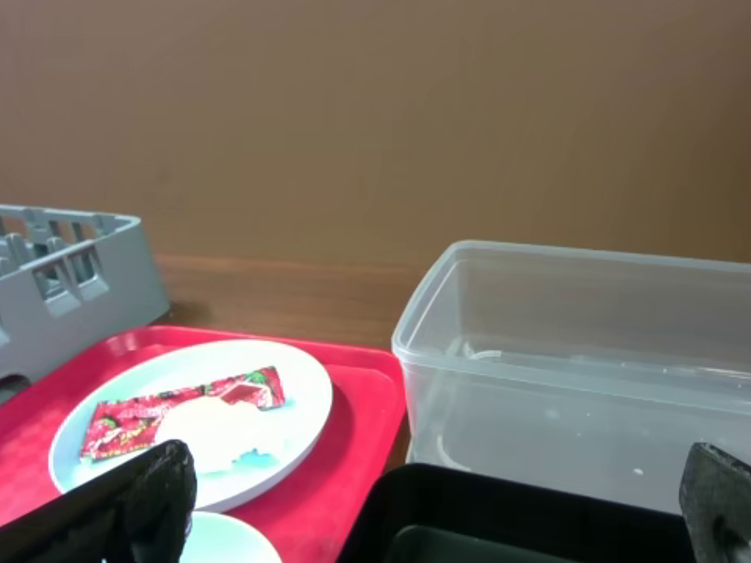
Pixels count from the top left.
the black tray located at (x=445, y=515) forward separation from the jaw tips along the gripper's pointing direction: 13.6 cm
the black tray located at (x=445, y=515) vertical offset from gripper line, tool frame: down by 17.2 cm
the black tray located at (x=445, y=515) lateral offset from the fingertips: right by 0.3 cm
